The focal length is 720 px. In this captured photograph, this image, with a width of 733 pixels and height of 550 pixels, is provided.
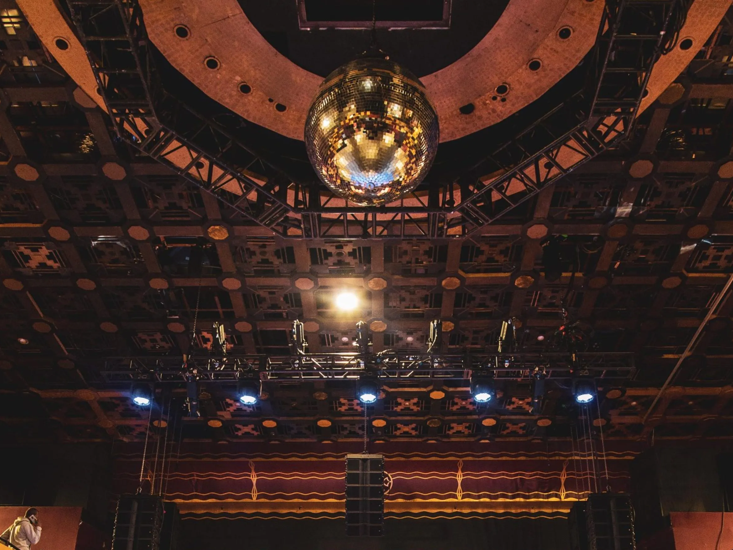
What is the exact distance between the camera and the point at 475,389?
9103mm

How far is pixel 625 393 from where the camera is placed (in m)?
10.4

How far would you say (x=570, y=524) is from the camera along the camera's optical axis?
10.3 meters

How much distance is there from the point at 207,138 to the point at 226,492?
21.6ft

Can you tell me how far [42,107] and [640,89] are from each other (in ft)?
18.0

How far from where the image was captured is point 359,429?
11.3m

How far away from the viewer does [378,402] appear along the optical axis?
10788 mm

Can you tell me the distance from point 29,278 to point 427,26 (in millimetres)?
5706

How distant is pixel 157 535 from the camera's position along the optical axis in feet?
32.1

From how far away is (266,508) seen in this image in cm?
1119

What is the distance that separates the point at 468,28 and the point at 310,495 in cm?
772

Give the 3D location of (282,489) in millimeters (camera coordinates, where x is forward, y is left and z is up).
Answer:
(11257, 1311, -3350)

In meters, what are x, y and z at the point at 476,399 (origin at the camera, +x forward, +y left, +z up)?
(9.08, -1.39, -1.57)

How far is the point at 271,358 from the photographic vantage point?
9.06m

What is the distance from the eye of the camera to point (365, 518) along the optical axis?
32.2ft

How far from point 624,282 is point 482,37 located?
396 cm

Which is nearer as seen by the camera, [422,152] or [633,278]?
[422,152]

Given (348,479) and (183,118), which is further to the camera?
(348,479)

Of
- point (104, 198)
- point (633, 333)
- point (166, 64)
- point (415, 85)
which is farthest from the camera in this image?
point (633, 333)

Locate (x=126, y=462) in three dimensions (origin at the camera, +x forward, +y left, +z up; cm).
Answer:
(1143, 379, -296)

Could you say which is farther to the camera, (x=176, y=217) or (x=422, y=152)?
(x=176, y=217)

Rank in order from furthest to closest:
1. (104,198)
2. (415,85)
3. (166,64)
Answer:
(104,198) > (166,64) > (415,85)

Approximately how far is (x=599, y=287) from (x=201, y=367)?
197 inches
